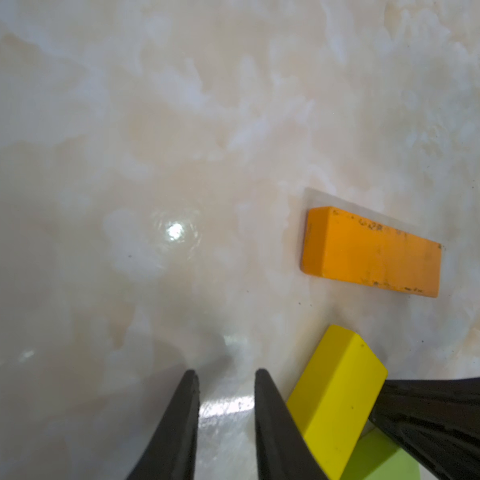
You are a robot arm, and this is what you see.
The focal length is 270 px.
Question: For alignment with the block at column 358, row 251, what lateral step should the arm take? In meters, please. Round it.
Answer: Probably 0.06 m right.

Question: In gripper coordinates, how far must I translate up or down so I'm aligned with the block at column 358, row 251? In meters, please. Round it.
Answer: It's 0.03 m up in the gripper's frame.

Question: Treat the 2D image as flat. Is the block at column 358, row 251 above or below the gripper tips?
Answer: The block at column 358, row 251 appears above the gripper tips in the 2D image.

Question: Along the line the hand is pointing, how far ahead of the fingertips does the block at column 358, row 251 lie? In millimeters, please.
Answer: Roughly 39 mm.

